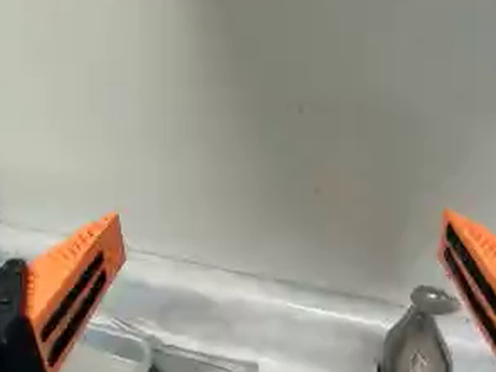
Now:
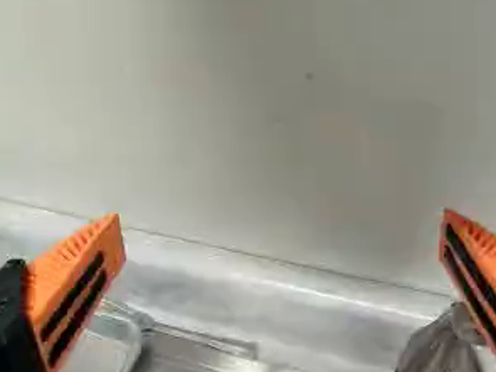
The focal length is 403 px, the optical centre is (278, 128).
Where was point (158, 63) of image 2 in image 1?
[178, 103]
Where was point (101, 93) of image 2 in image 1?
[128, 129]
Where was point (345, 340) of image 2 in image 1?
[339, 356]
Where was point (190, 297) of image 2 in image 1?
[197, 317]
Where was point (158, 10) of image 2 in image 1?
[181, 62]
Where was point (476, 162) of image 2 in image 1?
[440, 183]
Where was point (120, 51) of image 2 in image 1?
[147, 94]
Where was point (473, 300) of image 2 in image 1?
on the gripper
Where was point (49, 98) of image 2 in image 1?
[83, 134]
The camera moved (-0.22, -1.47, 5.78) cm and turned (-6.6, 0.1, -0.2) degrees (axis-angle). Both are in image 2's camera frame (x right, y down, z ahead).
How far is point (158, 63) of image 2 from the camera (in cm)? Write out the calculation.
In image 1: (178, 103)
Lens distortion: small
Without the rotation = (178, 103) rotated by (6.6, -0.1, 0.2) degrees = (176, 55)
Parallax in x = 176 - 158 = 18 px
Pixels from centre = 176 - 278 = -102 px
Depth = (focal length * move right - pixels from centre * move ahead) / parallax = (403 * (-0.22) - (-102) * 5.78) / 18 = (-88.66 - (-589.56)) / 18 = 500.9 / 18 = 27.8 cm
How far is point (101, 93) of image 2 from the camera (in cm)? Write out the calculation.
In image 1: (128, 129)
Lens distortion: small
Without the rotation = (128, 129) rotated by (6.6, -0.1, 0.2) degrees = (126, 82)
Parallax in x = 126 - 101 = 25 px
Pixels from centre = 126 - 278 = -152 px
Depth = (focal length * move right - pixels from centre * move ahead) / parallax = (403 * (-0.22) - (-152) * 5.78) / 25 = (-88.66 - (-878.56)) / 25 = 789.9 / 25 = 31.6 cm
